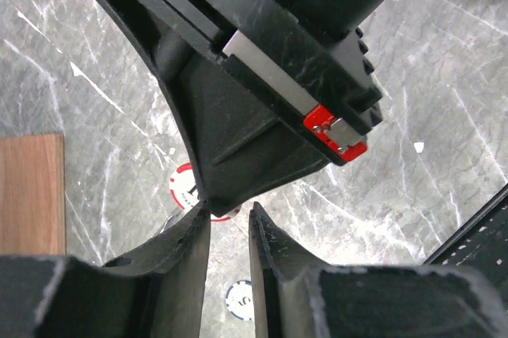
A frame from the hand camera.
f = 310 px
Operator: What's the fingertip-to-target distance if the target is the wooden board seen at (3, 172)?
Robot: 0.371 m
